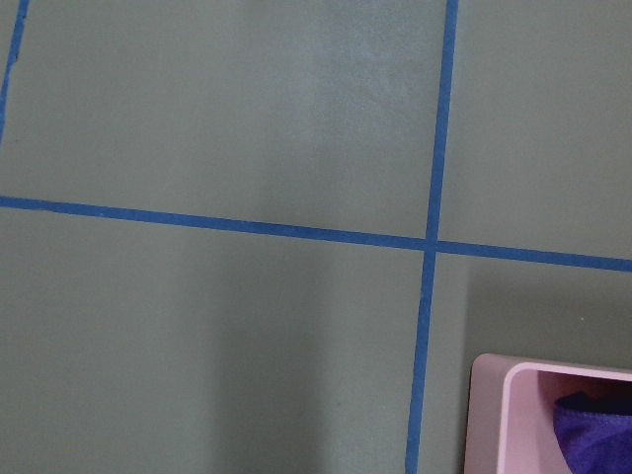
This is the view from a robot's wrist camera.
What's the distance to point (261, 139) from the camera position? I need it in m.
Roughly 0.406 meters.
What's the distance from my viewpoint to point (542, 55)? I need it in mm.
I'd say 399 millimeters.
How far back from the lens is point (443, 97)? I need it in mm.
I'd say 400 millimeters.
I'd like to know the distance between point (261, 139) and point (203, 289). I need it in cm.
They're about 14.1 centimeters apart.
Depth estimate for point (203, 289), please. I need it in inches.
Approximately 15.5 inches.
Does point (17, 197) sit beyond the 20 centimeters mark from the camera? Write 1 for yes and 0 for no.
1
